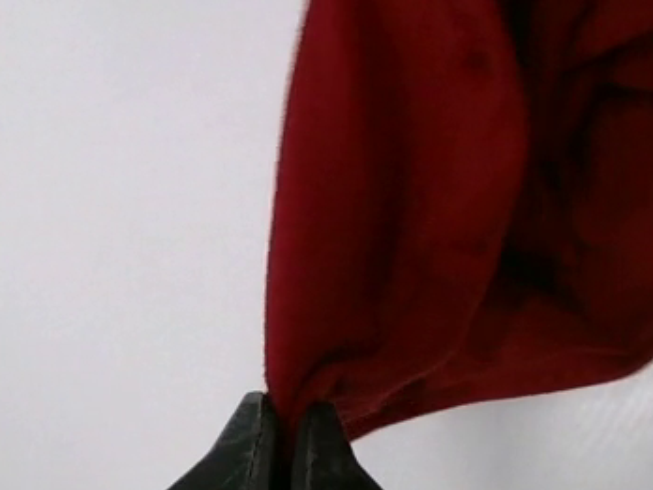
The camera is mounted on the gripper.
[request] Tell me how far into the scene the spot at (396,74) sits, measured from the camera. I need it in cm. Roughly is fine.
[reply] 15 centimetres
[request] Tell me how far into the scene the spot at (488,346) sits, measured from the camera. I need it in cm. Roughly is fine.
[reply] 18 centimetres
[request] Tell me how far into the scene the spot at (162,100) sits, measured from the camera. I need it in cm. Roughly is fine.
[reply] 29 centimetres
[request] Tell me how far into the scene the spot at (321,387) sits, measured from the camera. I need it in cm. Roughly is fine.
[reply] 14 centimetres
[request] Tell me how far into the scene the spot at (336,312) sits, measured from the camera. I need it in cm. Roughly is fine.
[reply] 14 centimetres
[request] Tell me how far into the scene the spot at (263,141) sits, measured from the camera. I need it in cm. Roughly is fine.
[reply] 26 centimetres
